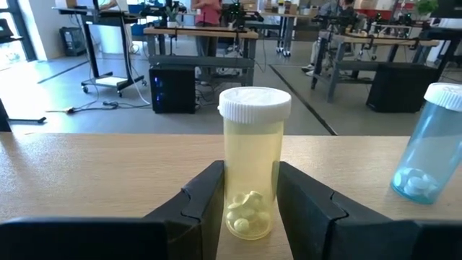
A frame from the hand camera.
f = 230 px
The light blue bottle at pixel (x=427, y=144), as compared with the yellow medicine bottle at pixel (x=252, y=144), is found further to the right in the image.
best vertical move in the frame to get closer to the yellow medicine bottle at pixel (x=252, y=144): up
